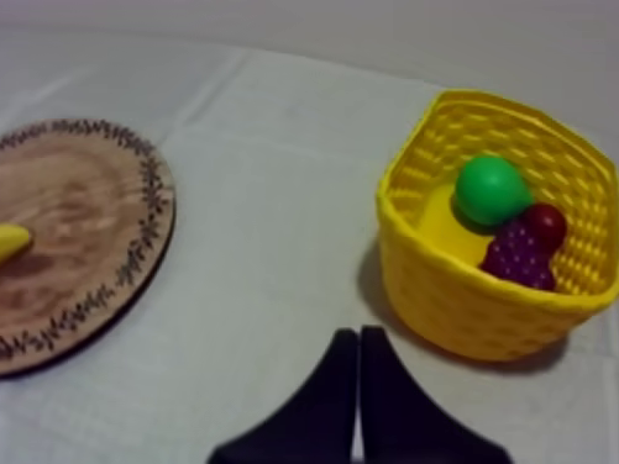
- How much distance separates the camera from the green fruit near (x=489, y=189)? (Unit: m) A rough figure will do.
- 0.42 m
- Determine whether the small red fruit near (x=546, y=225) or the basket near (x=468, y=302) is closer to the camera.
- the basket
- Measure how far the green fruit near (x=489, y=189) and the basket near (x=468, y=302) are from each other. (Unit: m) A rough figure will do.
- 0.16 m
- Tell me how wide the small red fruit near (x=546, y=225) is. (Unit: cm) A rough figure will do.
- 4 cm
